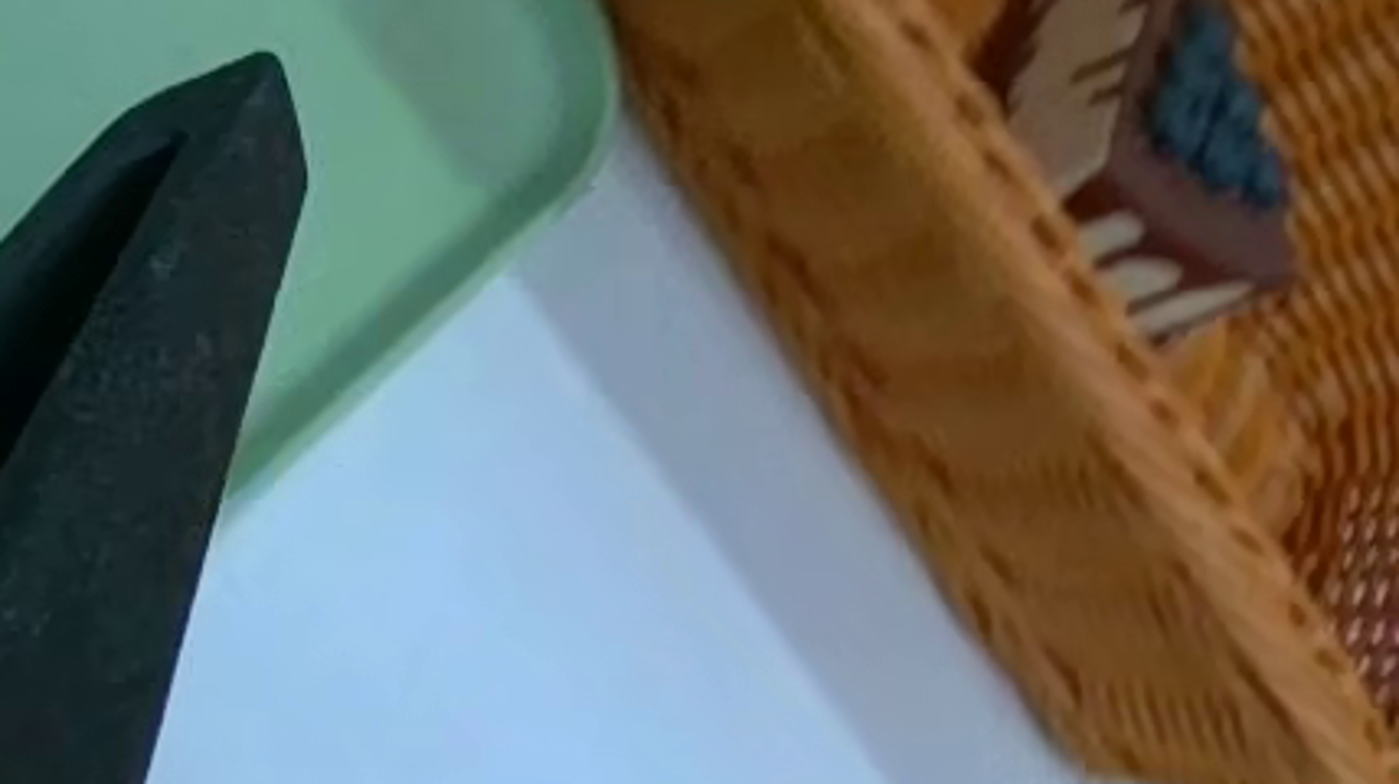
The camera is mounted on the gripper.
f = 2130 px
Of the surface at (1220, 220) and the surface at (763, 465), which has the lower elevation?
The surface at (763, 465)
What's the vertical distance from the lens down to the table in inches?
10.8 in
